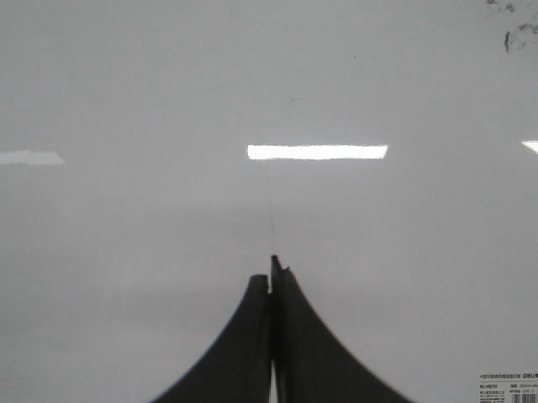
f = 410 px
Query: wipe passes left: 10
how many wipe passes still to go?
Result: 10 passes
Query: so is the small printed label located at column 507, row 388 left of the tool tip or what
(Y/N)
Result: N
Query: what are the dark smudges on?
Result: The dark smudges are on a glossy white surface.
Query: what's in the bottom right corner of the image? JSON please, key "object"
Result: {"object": "printed label with a barcode"}
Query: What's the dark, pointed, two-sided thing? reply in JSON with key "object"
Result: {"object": "gripper fingers"}
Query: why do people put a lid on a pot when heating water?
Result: A lid keeps the heat in so the water boils sooner.
